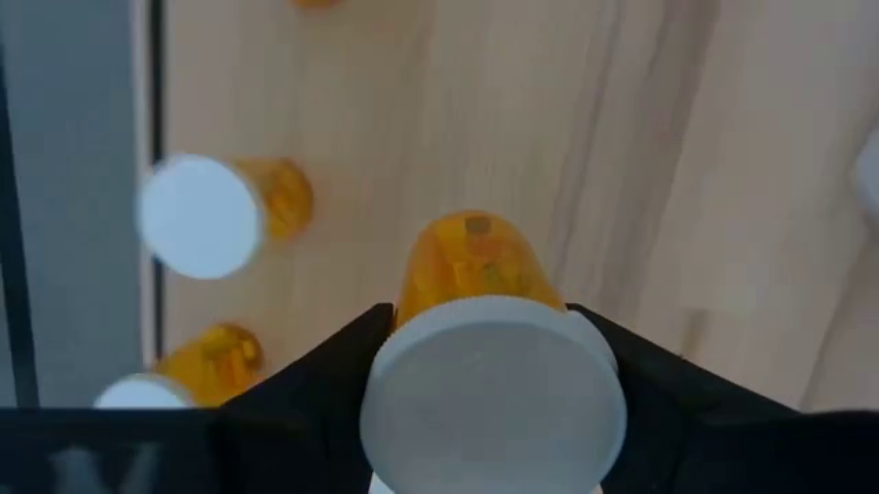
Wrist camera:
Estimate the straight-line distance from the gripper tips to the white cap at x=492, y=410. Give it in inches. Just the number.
1.5
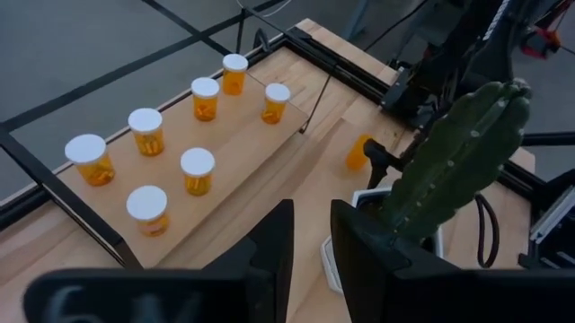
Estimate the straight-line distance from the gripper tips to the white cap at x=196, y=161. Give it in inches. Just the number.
12.5
